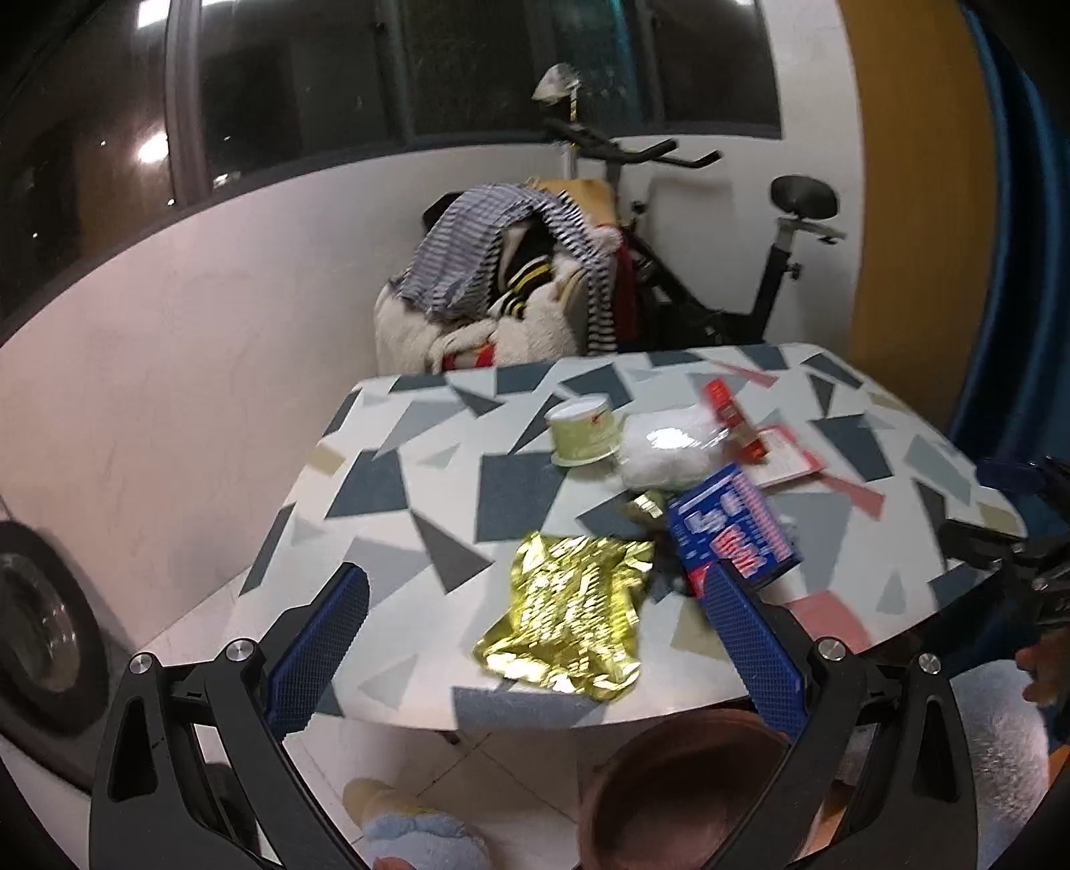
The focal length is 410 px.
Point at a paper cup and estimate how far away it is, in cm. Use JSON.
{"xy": [585, 433], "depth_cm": 43.7}
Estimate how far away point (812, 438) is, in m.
0.45
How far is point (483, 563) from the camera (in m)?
0.38
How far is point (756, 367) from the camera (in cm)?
63.0
